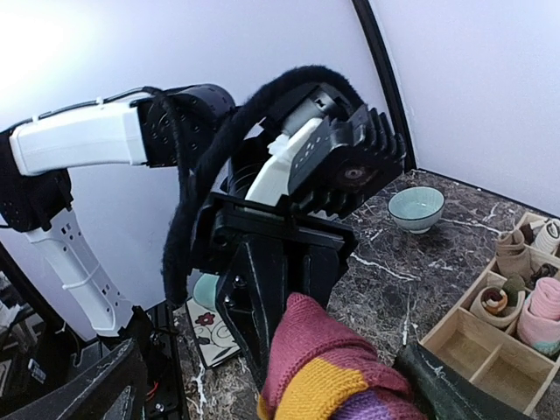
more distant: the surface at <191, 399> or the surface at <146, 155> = The surface at <191, 399>.
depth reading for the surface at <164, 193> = 23.7 in.
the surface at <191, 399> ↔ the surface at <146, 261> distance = 13.1 in.
